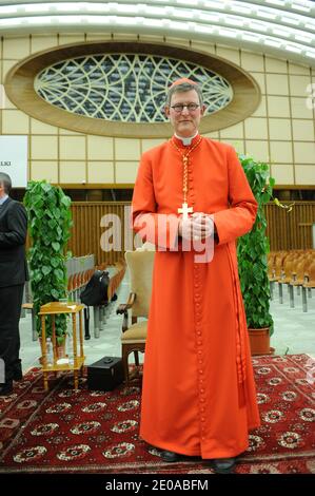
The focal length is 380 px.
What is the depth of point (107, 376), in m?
2.656
